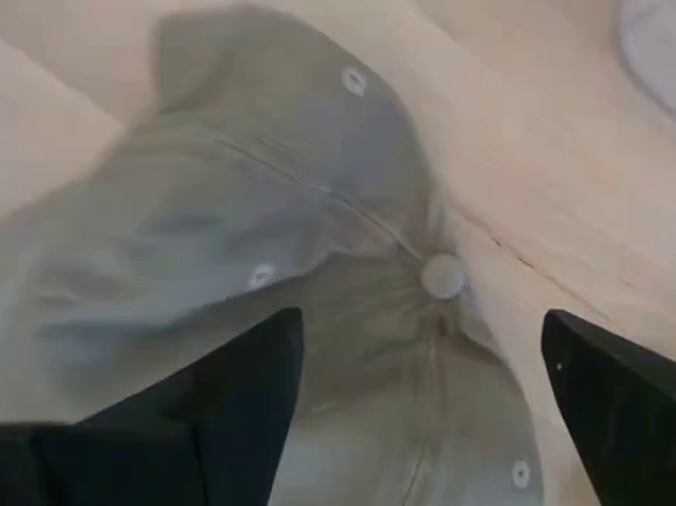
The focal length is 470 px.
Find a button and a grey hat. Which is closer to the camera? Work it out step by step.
Button: pixel (442, 272), depth ≈ 17.4 cm
Grey hat: pixel (253, 210), depth ≈ 15.0 cm
Comparison: 15.0 < 17.4
Answer: grey hat
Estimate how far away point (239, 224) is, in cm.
14.8
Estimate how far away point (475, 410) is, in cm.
17.6
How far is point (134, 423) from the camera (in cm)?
5.4
